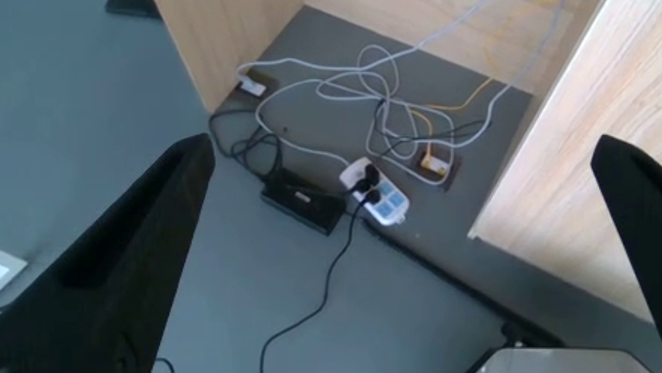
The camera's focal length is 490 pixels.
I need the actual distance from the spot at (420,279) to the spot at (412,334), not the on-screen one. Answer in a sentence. The distance is about 4.5 inches.
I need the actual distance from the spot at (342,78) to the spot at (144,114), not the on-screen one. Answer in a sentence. It's about 19.2 inches.
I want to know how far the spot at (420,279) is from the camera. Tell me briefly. 41.5 inches, roughly.
